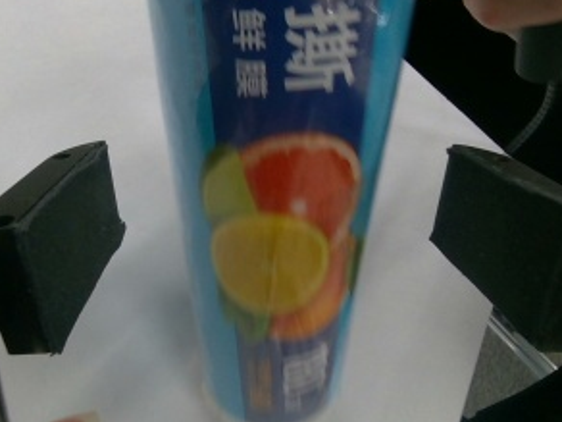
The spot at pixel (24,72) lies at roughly 23 centimeters from the camera.
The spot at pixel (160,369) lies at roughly 19 centimeters from the camera.
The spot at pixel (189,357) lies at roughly 20 centimeters from the camera.
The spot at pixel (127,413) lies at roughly 17 centimeters from the camera.
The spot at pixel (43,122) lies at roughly 22 centimeters from the camera.
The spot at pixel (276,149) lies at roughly 9 centimeters from the camera.
